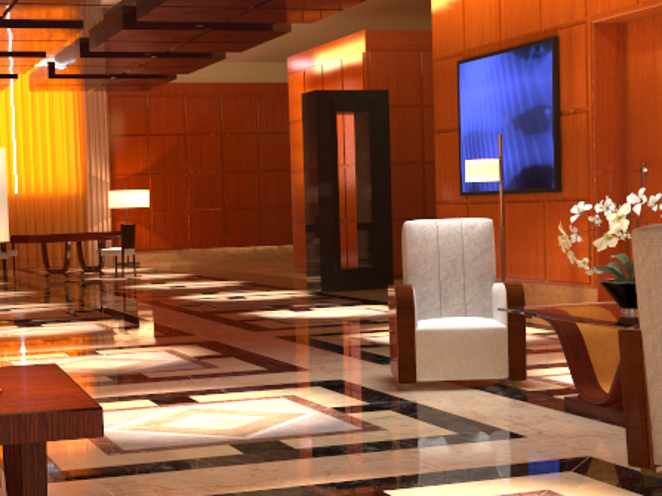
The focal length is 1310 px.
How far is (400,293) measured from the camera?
7.52m

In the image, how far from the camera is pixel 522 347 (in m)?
7.52

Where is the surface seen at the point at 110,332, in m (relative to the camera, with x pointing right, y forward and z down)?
(-1.98, 11.65, 0.76)

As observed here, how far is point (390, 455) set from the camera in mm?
5577

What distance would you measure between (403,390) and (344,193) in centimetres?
1202

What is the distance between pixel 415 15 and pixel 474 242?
47.9ft

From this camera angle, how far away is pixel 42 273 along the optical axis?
24.0 meters

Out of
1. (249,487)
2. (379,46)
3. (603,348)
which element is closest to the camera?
(249,487)

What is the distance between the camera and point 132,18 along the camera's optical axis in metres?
15.9

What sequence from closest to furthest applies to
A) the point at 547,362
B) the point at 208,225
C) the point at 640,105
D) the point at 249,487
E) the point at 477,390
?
the point at 249,487
the point at 477,390
the point at 547,362
the point at 640,105
the point at 208,225

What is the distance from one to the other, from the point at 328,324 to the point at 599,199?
2717mm

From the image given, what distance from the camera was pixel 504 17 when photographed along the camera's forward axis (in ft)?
44.0

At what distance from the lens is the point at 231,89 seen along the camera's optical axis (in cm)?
2786

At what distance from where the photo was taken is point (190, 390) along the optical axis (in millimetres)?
7753

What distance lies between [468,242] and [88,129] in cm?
1970

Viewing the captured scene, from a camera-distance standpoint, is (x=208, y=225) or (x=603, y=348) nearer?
(x=603, y=348)

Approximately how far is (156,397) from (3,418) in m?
4.02

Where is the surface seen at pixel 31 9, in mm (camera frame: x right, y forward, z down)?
(-3225, 14089, -2568)

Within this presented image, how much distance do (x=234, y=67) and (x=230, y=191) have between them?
2637 millimetres

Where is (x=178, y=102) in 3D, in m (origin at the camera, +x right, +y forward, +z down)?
(-3.20, 27.43, -3.03)

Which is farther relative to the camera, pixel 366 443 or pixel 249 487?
pixel 366 443

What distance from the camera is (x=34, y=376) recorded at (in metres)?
4.28

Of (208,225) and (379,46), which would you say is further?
(208,225)
